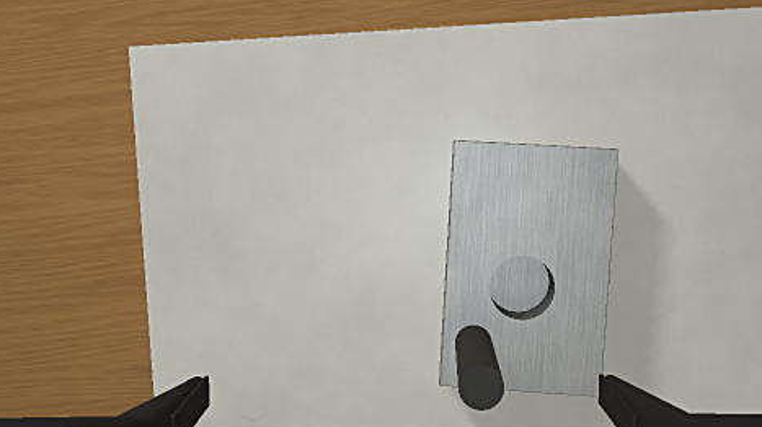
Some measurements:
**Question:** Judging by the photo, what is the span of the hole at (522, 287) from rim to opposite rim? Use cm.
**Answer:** ~2.7 centimeters

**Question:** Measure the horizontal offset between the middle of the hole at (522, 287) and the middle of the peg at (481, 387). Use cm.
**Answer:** ~3.0 centimeters

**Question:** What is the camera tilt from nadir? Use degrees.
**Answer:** ~7 degrees

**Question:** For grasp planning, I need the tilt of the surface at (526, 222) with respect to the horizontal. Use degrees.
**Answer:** ~0 degrees

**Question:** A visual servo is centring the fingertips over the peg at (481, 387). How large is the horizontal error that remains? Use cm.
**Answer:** ~2.9 centimeters

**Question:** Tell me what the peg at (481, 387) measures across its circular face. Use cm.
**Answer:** ~1.5 centimeters

